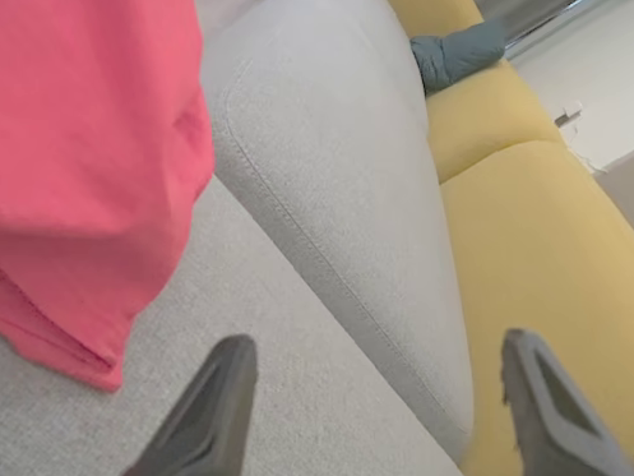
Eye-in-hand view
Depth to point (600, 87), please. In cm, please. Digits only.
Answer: 237.5
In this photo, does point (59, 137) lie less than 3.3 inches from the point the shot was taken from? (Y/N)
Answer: N.
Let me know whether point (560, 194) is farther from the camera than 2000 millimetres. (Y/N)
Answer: N.
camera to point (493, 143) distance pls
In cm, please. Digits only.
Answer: 173.8
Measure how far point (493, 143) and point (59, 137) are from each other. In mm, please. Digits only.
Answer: 1651
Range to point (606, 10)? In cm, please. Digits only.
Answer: 305.3
